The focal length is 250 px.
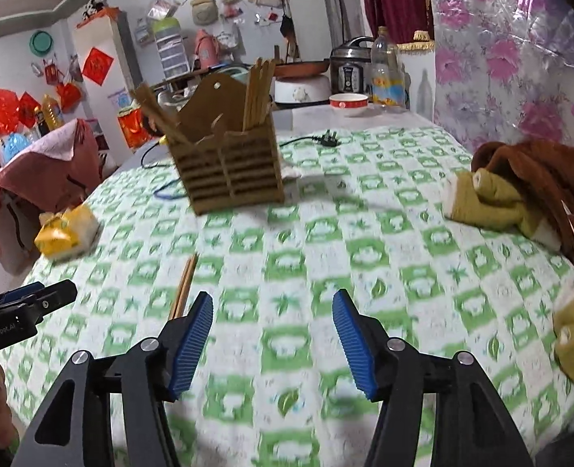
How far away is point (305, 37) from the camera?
1.70 meters

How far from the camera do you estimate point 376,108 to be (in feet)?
2.34

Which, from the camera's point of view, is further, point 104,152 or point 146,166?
point 104,152

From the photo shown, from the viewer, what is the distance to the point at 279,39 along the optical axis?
6.007 feet

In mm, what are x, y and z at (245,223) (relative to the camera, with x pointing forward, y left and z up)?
(336, 57, 13)

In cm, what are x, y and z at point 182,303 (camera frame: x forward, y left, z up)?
(24.4, 11.2, -7.6)

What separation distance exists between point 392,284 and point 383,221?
0.10 meters

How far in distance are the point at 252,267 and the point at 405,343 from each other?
21.6cm

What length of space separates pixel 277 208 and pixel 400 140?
1.122ft

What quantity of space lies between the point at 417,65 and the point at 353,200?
77.0cm

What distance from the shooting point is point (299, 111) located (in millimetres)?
784

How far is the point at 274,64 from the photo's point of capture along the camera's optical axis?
212 millimetres

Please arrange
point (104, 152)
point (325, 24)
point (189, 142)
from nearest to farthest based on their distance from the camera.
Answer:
point (189, 142) → point (325, 24) → point (104, 152)

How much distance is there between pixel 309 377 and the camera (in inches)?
6.87

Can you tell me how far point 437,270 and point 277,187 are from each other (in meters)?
0.24

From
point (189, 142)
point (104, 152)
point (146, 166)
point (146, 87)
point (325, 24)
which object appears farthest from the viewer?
point (104, 152)

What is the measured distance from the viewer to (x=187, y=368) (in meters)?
0.07

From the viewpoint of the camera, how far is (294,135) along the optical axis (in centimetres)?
59.7

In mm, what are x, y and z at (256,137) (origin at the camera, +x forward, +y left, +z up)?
(300, 38, 122)

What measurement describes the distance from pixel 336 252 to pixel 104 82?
2696 millimetres

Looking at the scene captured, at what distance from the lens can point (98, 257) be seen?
32.7cm

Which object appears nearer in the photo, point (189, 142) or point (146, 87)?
point (146, 87)

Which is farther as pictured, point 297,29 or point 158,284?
point 297,29
